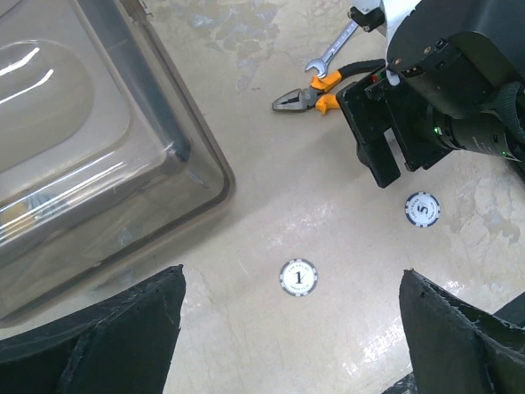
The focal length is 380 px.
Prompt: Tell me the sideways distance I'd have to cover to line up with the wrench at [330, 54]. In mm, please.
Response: Right: 30 mm

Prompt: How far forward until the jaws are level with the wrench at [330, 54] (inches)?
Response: 13.9 in

